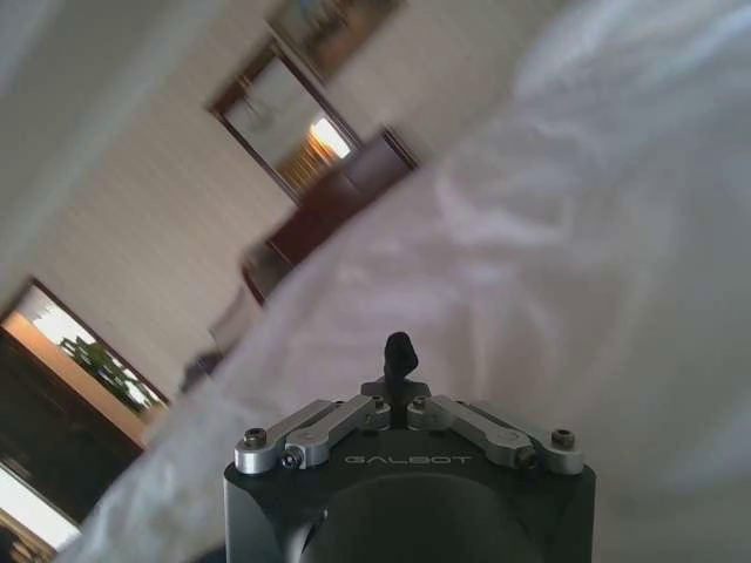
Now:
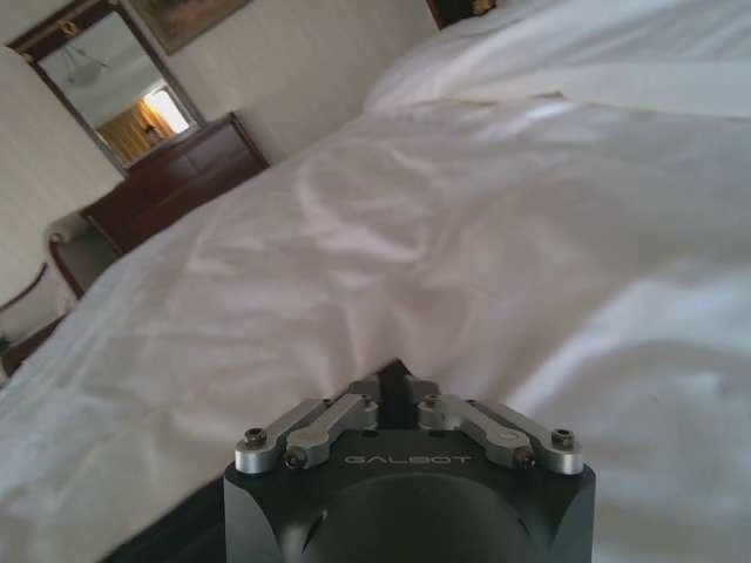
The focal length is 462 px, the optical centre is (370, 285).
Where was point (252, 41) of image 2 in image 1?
[398, 55]
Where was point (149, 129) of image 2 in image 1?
[317, 158]
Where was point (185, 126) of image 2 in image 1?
[348, 149]
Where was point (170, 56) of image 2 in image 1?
[325, 87]
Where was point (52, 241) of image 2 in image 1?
[245, 268]
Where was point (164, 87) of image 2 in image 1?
[325, 117]
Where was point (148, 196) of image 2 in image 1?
[316, 218]
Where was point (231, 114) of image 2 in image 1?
[384, 129]
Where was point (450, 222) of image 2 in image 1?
[602, 186]
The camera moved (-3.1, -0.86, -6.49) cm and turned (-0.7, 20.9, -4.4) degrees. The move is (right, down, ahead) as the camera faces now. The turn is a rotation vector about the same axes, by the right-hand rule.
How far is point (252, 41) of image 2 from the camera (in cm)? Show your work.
Same point in image 1: (398, 55)
Lens distortion: small
Corrected for the turn = (398, 55) rotated by (0.7, -20.9, 4.4) degrees = (244, 35)
Parallax in x = 244 - 252 = -8 px, too small to triangulate
Depth ~ 310.3 cm
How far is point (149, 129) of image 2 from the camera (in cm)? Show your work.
Same point in image 1: (317, 158)
Lens distortion: small
Corrected for the turn = (317, 158) rotated by (0.7, -20.9, 4.4) degrees = (142, 126)
Parallax in x = 142 - 149 = -7 px, too small to triangulate
Depth ~ 313.2 cm
